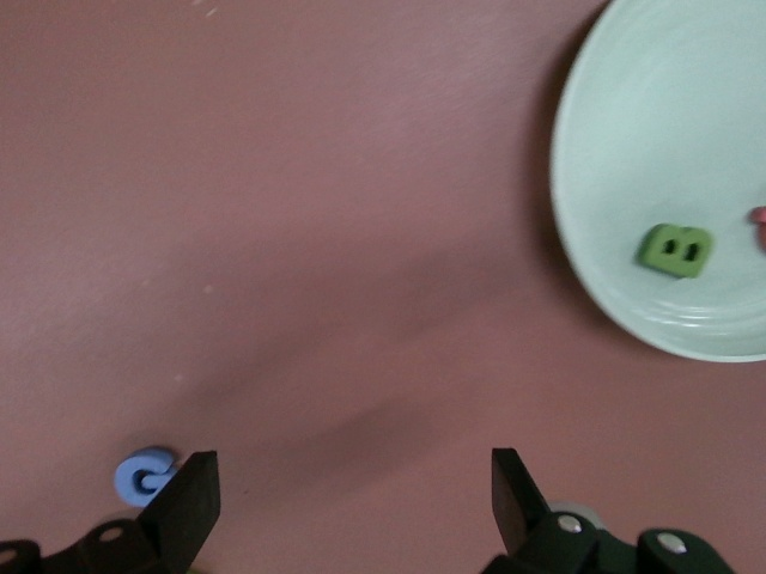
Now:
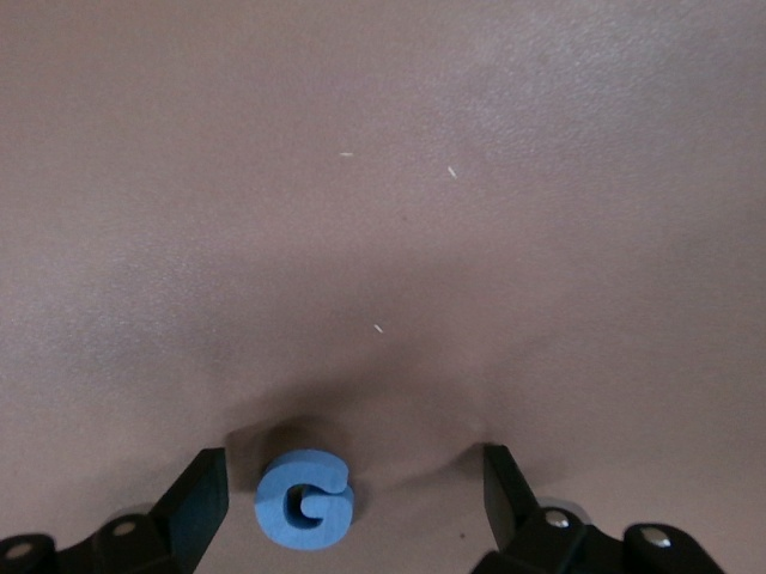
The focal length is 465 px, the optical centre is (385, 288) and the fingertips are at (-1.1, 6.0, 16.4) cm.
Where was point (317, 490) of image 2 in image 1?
[151, 473]
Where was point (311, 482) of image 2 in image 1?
[147, 468]
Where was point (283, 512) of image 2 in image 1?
[131, 485]
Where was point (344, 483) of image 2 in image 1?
[167, 467]
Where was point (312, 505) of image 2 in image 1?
[149, 481]
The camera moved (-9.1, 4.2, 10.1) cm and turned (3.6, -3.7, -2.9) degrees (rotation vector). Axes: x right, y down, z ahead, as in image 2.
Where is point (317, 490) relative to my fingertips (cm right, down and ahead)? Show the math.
Same point in image 1: (151, 473)
Lens distortion: small
Corrected for the turn = (151, 473) rotated by (-3.6, 3.7, 2.9) degrees = (172, 490)
Disparity in x = 172 - 317 = -145 px
Pixels from centre = 172 - 385 = -213 px
Depth = (focal length * move right - pixels from centre * move ahead) / disparity = (465 * (-9.1) - (-213) * 10.1) / (-145) = (-4231.5 - (-2151.3)) / (-145) = -2080.2 / (-145) = 14.3 cm
Right of the camera = (x - centre x) * depth / focal length = (317 - 385) * 14.3 / 465 = -2.1 cm
Down from the camera = (y - centre y) * depth / focal length = (490 - 288) * 14.3 / 465 = 6.2 cm
Offset = (right, down, depth) - fingertips = (-2.1, 6.2, 14.3) - (-1.1, 6.0, 16.4) = (-1.0, 0.2, -2.1) cm
Between the fingers? yes
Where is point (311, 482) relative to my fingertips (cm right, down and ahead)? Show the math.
Same point in image 1: (147, 468)
Lens distortion: small
Corrected for the turn = (147, 468) rotated by (-3.6, 3.7, 2.9) degrees = (169, 485)
Disparity in x = 169 - 311 = -142 px
Pixels from centre = 169 - 385 = -216 px
Depth = (focal length * move right - pixels from centre * move ahead) / disparity = (465 * (-9.1) - (-216) * 10.1) / (-142) = (-4231.5 - (-2181.6)) / (-142) = -2049.9 / (-142) = 14.4 cm
Right of the camera = (x - centre x) * depth / focal length = (311 - 385) * 14.4 / 465 = -2.3 cm
Down from the camera = (y - centre y) * depth / focal length = (482 - 288) * 14.4 / 465 = 6.0 cm
Offset = (right, down, depth) - fingertips = (-2.3, 6.0, 14.4) - (-1.1, 6.0, 16.4) = (-1.2, 0.0, -2.0) cm
Between the fingers? yes
